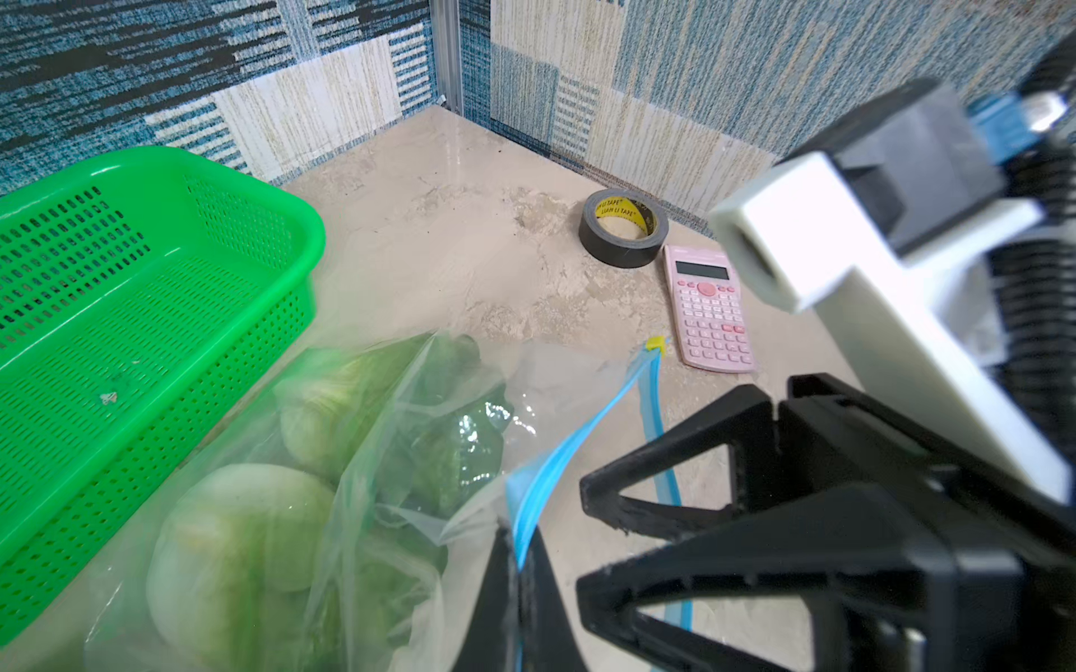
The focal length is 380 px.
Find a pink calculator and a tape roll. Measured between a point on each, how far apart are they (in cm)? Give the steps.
Pink calculator: pixel (704, 283), depth ~ 43.9 cm
Tape roll: pixel (622, 253), depth ~ 44.4 cm
Gap across the image ~ 10.1 cm
Depth gap = 44.4 - 43.9 = 0.5 cm
Straight-line distance = sqrt(gap across the image**2 + depth gap**2) = sqrt(10.1**2 + 0.5**2) = 10.1 cm
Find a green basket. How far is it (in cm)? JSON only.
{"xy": [158, 255], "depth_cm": 40.3}
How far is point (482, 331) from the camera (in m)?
0.392
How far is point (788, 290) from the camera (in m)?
0.089
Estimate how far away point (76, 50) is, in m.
0.337
